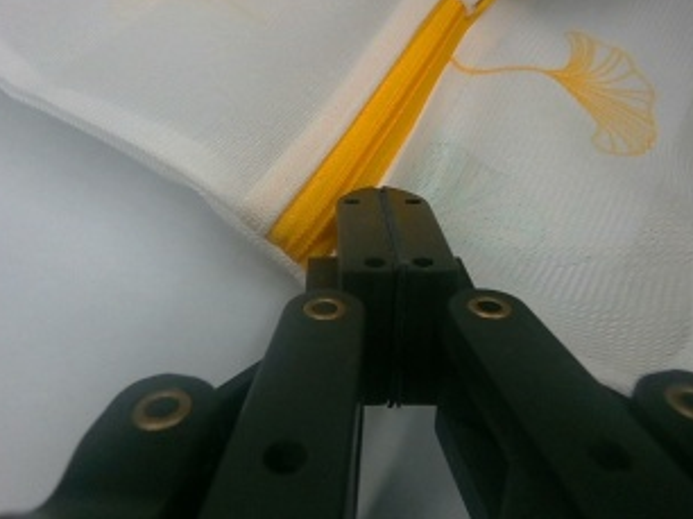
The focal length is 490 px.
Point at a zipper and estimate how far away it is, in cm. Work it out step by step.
Location: (354, 166)
Edge pixels: (371, 98), (412, 127)
Apparent size = √((412 - 371)² + (127 - 98)²) = 50 px
Real size ≈ 1.2 cm
Distance = focal length × real size / apparent size = 490 × 1.2 / 50 = 11.8 cm
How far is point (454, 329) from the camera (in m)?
0.07
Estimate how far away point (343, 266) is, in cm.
7.3
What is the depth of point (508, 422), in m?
0.05
